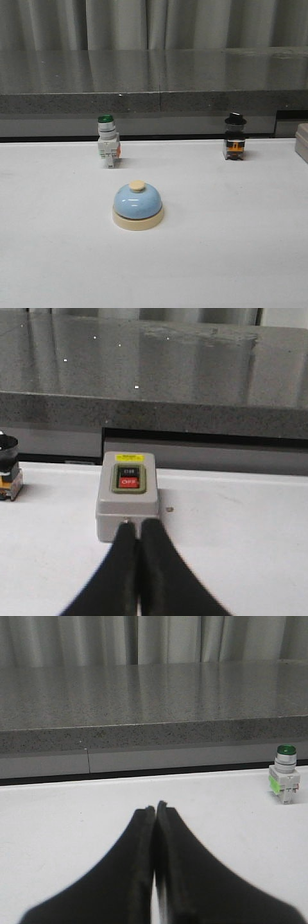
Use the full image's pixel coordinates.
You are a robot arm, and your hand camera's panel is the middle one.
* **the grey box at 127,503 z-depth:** 37.7 centimetres
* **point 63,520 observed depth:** 42.6 centimetres
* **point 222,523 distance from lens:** 43.8 centimetres
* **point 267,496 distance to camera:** 49.0 centimetres
